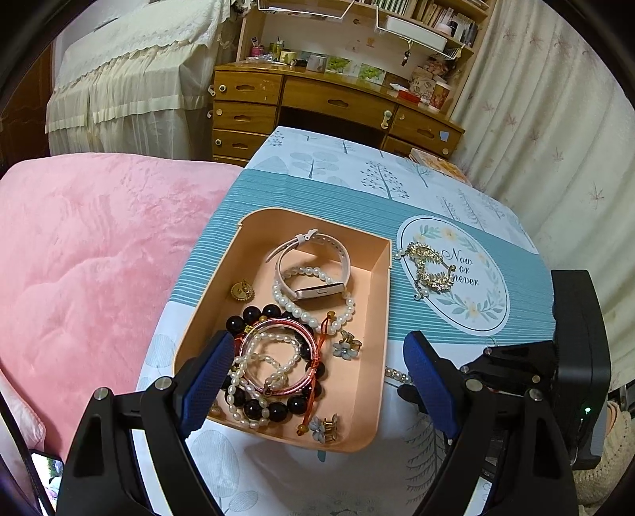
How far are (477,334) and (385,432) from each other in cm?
16.1

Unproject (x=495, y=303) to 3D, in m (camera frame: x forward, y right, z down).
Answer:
(0.269, 0.248, 0.047)

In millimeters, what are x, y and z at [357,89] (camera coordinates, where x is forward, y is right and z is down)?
(810, 173, -756)

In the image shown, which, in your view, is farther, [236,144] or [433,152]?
[236,144]

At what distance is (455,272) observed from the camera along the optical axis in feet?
0.943

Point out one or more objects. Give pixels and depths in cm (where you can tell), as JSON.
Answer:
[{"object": "pink blanket", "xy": [79, 258]}, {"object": "pale watch", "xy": [314, 274], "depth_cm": 23.0}, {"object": "gold charm", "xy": [242, 290], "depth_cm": 20.3}, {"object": "wooden desk", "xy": [318, 103], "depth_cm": 88.2}]

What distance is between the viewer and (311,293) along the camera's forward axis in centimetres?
19.3

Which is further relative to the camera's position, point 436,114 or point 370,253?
point 436,114

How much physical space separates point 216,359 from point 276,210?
15.1cm

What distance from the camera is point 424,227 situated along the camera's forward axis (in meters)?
0.331

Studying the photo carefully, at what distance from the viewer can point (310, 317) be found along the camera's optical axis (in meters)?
0.183

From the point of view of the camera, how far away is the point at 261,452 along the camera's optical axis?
0.432 feet

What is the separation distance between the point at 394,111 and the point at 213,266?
103.2cm

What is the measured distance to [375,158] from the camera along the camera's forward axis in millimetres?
447

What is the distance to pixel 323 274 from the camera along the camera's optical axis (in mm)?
231

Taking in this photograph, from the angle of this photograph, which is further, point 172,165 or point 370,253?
point 172,165

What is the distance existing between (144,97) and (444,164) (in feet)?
4.682

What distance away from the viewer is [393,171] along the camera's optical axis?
0.427m
